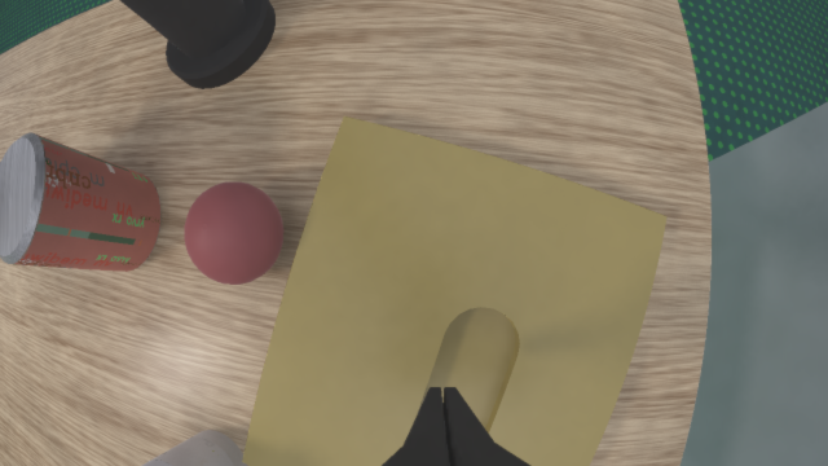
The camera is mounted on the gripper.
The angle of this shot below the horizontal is 82 deg.
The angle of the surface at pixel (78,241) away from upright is 0 deg.
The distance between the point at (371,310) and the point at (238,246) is 7.3 centimetres.
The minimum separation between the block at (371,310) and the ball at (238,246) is 0.9 centimetres.
